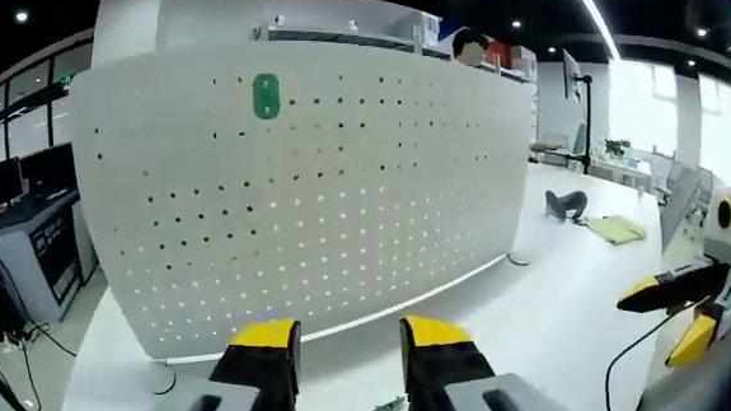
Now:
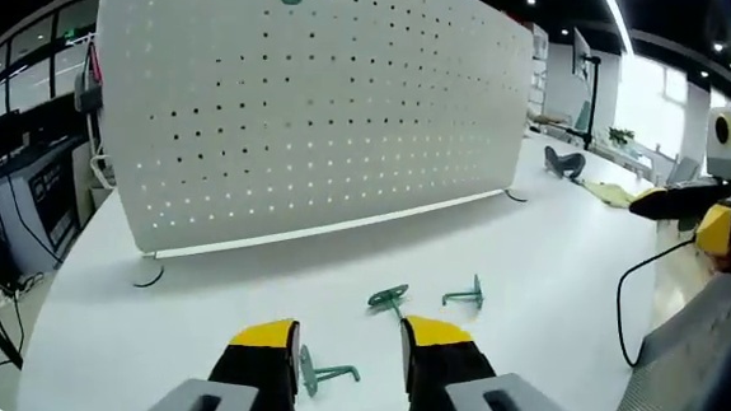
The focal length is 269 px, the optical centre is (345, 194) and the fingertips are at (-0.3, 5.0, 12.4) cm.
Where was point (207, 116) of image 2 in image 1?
[191, 225]
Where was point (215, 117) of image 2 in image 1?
[199, 226]
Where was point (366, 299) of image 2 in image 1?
[369, 410]
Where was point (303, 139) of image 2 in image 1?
[293, 240]
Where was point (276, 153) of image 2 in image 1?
[266, 256]
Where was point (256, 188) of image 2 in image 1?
[250, 291]
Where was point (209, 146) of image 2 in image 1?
[196, 254]
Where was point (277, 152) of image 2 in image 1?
[267, 255]
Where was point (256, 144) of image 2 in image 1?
[244, 250]
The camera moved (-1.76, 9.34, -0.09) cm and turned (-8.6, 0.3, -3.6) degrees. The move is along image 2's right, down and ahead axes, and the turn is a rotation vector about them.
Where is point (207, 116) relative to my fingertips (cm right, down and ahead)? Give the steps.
Match in image 1: (191, 225)
Lens distortion: too large to triangulate
Depth ~ 25.3 cm
Right of the camera ~ -14.7 cm
Down from the camera ~ -8.4 cm
Offset = (right, down, depth) - fingertips = (-14.7, -8.4, 25.3) - (-0.3, 5.0, 12.4) = (-14.4, -13.4, 12.9) cm
Is that point where the fingertips would close? no
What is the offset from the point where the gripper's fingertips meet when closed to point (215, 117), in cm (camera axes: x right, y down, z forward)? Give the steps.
Match in image 1: (199, 226)
Lens distortion: too large to triangulate
Depth ~ 25.7 cm
Right of the camera ~ -13.9 cm
Down from the camera ~ -8.3 cm
Offset = (right, down, depth) - fingertips = (-13.9, -8.3, 25.7) - (-0.3, 5.0, 12.4) = (-13.6, -13.3, 13.3) cm
Is that point where the fingertips would close? no
